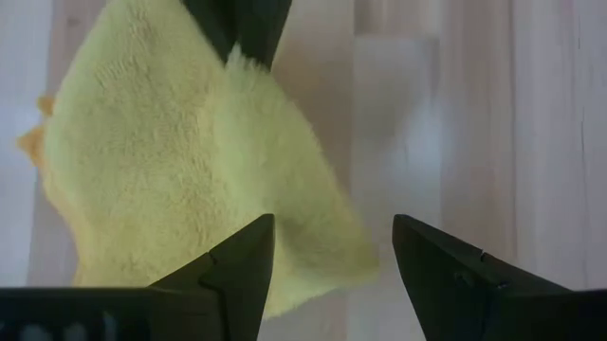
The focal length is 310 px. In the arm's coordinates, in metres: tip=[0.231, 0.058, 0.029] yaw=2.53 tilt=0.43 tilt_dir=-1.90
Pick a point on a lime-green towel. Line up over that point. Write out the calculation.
Lime-green towel: at (174, 148)
Going straight down, the gripper lands at: (335, 223)
Gap right in the image ≈ -0.074 m
Gap up in the image ≈ 0.031 m
Image right, in the arm's axes = (cos(yaw), sin(yaw)) = (cos(2.53), sin(2.53)) = (-0.819, 0.574)
Image up, in the arm's axes = (-sin(yaw), cos(yaw)) = (-0.574, -0.819)
Move = gap right * image right + gap up * image up = -0.074 * (-0.819, 0.574) + 0.031 * (-0.574, -0.819) = (0.043, -0.068) m
New position = tip + move = (0.231, 0.058) + (0.043, -0.068) = (0.274, -0.010) m
Length of the move = sqrt(0.043^2 + (-0.068)^2) = 0.080 m
Lined up to begin with (within 0.02 m)? 0.080 >= 0.02, so no
